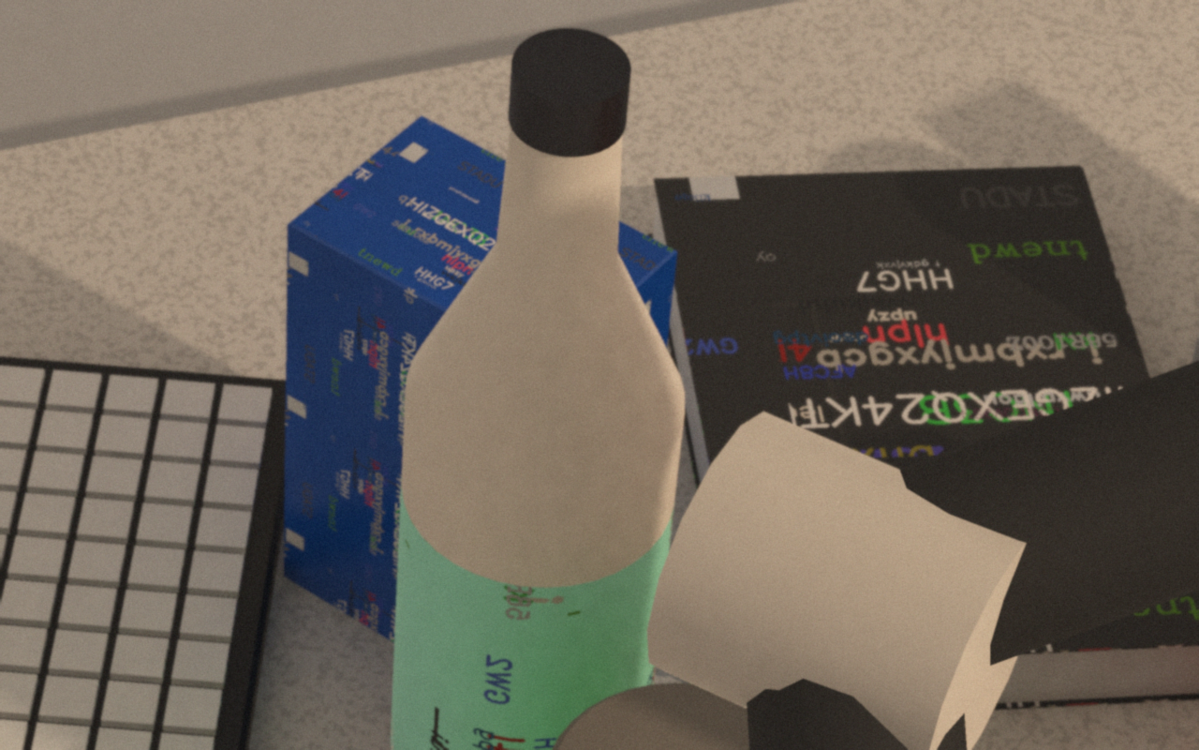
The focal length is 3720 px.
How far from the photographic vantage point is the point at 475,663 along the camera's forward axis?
103.2 centimetres

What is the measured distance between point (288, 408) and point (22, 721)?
4.92 inches

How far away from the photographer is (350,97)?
1.377 meters

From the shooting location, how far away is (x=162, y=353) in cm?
127.4

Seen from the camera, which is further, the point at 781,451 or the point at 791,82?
the point at 791,82

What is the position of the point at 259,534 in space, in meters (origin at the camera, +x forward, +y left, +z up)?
(1.198, 0.109, -0.051)

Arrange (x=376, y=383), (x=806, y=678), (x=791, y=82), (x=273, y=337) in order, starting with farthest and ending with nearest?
(x=791, y=82), (x=273, y=337), (x=376, y=383), (x=806, y=678)

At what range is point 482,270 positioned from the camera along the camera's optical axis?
976 mm

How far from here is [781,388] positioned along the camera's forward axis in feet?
4.077

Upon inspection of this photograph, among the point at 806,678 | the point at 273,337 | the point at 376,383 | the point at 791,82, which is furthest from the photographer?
the point at 791,82

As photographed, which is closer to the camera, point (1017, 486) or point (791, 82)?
point (1017, 486)

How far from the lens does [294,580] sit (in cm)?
120.1

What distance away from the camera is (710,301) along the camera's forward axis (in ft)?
4.169

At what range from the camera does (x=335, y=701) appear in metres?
1.168

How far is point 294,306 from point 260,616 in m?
0.113

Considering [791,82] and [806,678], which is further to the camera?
[791,82]

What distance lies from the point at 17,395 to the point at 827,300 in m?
0.276

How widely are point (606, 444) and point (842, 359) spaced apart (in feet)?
0.943

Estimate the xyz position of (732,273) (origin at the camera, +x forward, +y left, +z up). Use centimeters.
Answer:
(128.2, -4.6, 3.5)

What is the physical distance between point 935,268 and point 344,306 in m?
0.270

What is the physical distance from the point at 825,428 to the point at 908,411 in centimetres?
3.0

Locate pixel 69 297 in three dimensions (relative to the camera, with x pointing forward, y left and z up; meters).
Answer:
(1.291, 0.184, 0.027)

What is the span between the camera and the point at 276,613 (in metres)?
1.193
